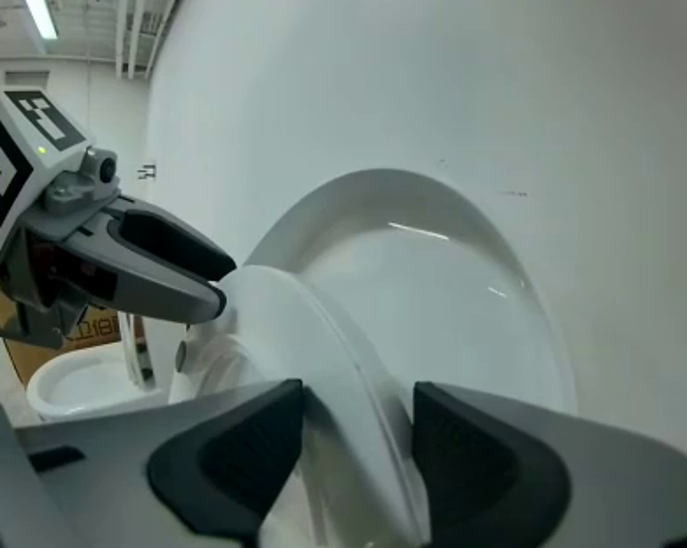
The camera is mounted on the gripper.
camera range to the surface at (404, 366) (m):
0.18
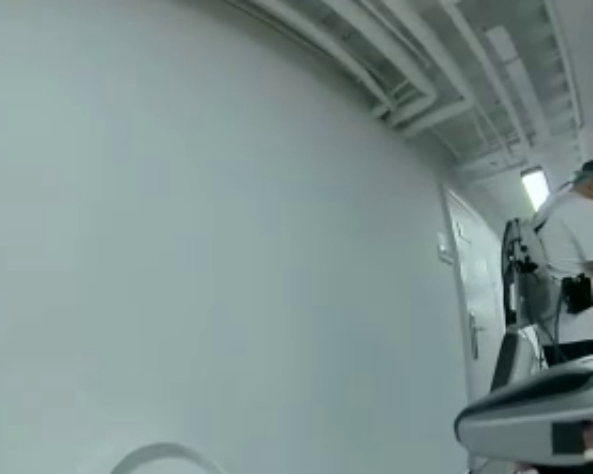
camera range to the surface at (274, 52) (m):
1.42
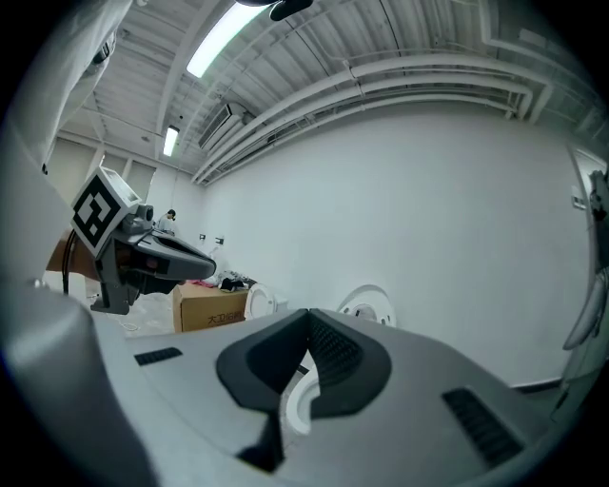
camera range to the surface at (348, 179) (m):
1.12
